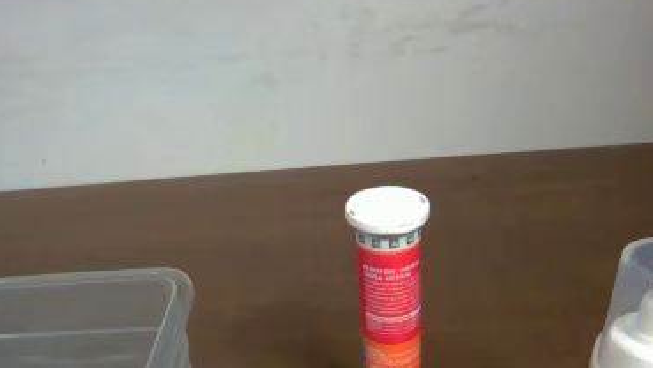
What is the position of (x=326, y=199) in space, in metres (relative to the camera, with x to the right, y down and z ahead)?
(-0.001, 0.015, 0.557)

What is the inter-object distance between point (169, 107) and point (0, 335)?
13.96 inches

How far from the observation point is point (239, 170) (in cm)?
63.2

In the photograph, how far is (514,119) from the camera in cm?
59.8

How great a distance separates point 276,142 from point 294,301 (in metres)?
0.24

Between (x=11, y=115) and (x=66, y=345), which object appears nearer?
(x=66, y=345)

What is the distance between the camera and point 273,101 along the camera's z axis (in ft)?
1.96

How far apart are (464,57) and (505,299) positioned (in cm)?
26.9

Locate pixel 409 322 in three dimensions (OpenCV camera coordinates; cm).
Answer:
(3.6, 6.0, 24.5)

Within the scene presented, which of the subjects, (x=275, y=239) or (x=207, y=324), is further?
(x=275, y=239)

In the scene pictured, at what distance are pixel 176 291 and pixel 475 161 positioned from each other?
16.29 inches

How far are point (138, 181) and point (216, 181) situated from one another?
0.10 meters

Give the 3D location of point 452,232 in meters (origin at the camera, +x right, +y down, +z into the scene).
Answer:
(0.104, 0.041, 0.481)

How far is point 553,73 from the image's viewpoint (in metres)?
0.58

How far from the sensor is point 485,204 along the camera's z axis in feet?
1.70

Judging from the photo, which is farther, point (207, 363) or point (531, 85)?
point (531, 85)

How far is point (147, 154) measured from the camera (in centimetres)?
62.8

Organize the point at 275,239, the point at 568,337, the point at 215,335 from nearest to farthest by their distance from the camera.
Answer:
the point at 568,337 < the point at 215,335 < the point at 275,239

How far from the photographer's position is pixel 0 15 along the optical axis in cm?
56.7

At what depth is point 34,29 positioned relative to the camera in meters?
0.57

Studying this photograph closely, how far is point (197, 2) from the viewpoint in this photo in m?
0.56

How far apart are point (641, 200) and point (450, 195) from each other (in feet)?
0.52

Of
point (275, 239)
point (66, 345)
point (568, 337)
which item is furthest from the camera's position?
point (275, 239)
